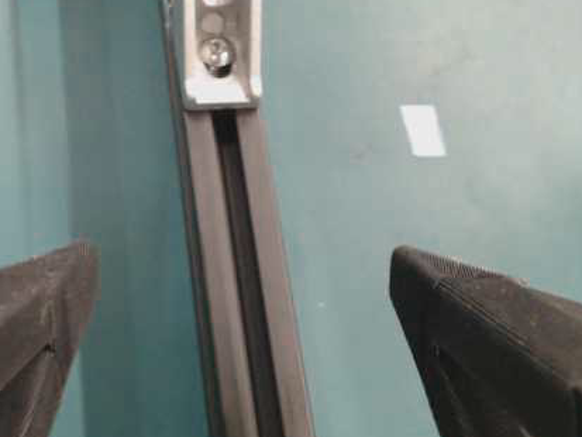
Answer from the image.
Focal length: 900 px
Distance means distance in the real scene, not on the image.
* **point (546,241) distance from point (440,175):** 3.6 centimetres.
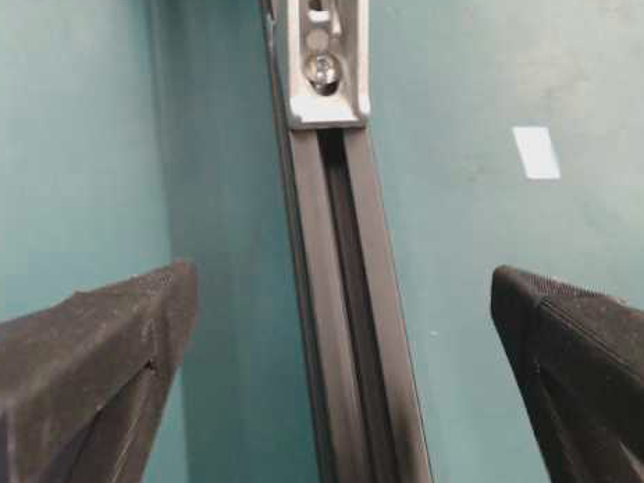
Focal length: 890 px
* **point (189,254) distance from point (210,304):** 1.5 centimetres.
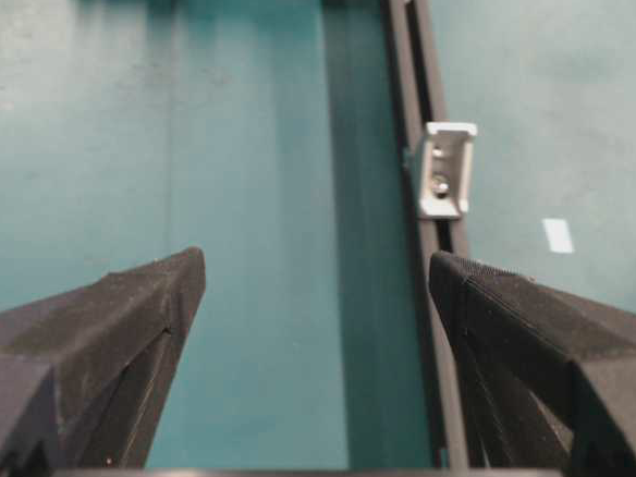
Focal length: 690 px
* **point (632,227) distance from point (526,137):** 6.7 centimetres.
